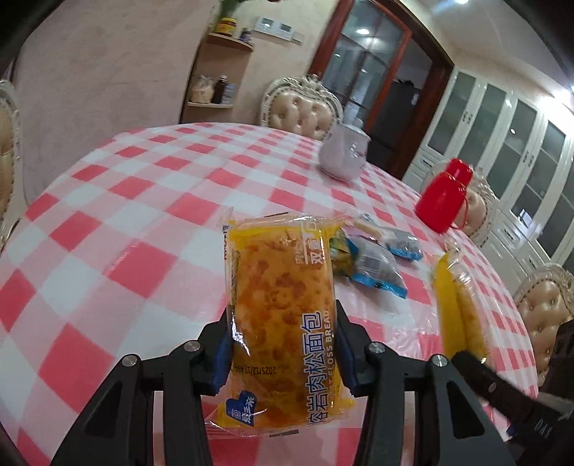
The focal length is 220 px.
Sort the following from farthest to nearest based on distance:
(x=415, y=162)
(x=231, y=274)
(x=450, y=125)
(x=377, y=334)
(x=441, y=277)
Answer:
(x=415, y=162)
(x=450, y=125)
(x=377, y=334)
(x=441, y=277)
(x=231, y=274)

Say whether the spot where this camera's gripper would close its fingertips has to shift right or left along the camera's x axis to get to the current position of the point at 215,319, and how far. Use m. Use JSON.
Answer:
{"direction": "left", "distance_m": 0.052}

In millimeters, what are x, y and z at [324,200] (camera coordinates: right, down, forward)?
(77, -88, 400)

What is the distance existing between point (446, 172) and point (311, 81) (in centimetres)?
105.3

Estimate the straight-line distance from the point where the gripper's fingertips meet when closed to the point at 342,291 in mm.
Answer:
121

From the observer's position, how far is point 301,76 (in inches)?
42.82

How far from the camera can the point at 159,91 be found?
0.625m

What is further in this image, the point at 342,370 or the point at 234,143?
the point at 234,143

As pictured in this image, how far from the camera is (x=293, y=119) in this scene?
3.773 feet

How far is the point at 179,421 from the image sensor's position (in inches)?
1.67

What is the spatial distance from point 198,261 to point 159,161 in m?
0.252

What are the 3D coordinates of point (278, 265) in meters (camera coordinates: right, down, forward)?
(-0.002, 0.008, 0.108)

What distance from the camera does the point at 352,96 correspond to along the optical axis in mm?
1399

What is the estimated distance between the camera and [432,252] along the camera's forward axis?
1.350ft

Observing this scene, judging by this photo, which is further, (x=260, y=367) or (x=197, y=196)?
(x=197, y=196)

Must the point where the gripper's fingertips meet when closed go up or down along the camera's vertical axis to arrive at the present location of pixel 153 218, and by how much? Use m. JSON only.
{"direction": "up", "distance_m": 0.068}

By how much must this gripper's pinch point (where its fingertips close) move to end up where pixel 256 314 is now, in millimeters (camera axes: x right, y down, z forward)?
(-12, -4, -32)

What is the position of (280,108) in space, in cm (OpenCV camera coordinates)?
(-1.7, -82.2, 111.3)

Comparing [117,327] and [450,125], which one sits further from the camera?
[450,125]

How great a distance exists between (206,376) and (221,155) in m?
0.443

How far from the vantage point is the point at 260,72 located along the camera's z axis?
0.992m

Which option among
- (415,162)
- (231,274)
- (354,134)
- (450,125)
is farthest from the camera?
(415,162)

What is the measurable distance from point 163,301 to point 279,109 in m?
1.290

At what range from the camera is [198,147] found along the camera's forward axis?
42.7 centimetres

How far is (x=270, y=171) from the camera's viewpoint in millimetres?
426

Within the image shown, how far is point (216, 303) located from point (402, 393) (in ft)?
0.502

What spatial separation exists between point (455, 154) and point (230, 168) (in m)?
2.164
